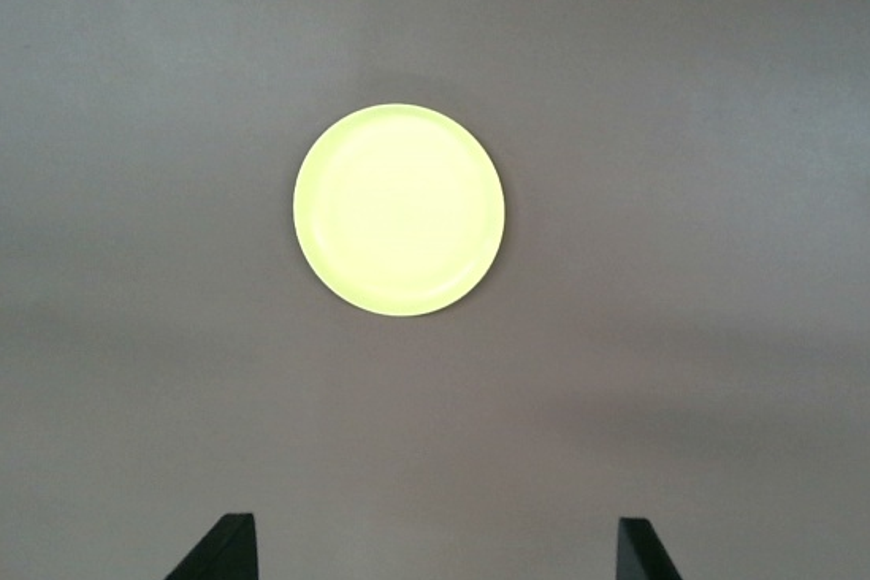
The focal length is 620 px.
Operator: Hey, how wide's the yellow plate? Reply in plain English.
Robot: roughly 18.6cm
Operator: Give the depth of the yellow plate relative to the camera. Reply in plain English.
Robot: 55.1cm, roughly.
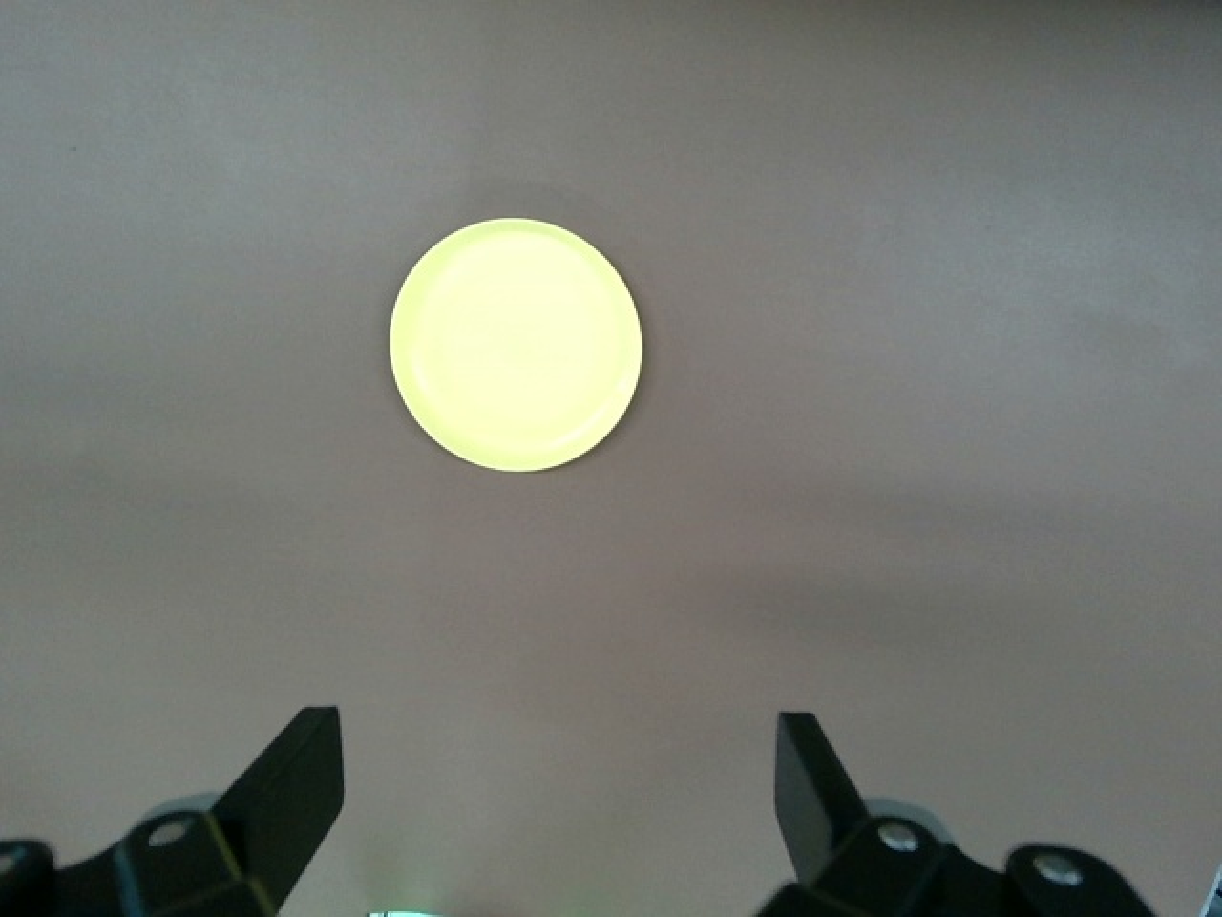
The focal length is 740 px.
Operator: Give the depth of the yellow plate relative to the camera. Reply in plain English.
Robot: 55.6cm, roughly.
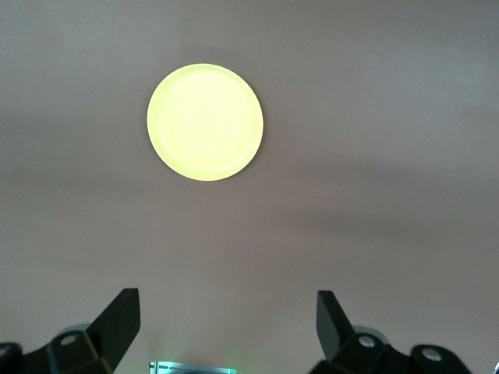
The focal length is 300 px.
Operator: Give the depth of the yellow plate relative to the camera. Reply in plain English.
Robot: 49.5cm, roughly.
